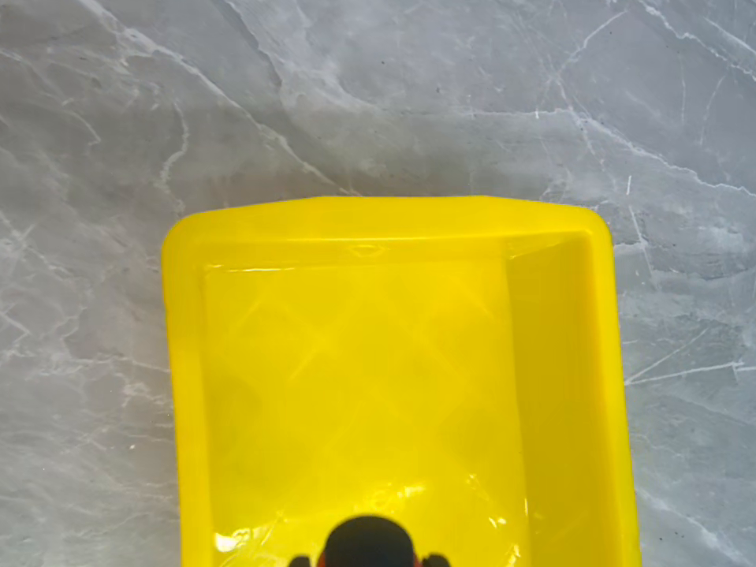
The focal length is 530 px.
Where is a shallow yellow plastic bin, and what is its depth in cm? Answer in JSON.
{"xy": [396, 337], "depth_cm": 27.2}
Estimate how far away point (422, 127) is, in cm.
29.1
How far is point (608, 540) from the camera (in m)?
0.220
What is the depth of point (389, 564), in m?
0.082
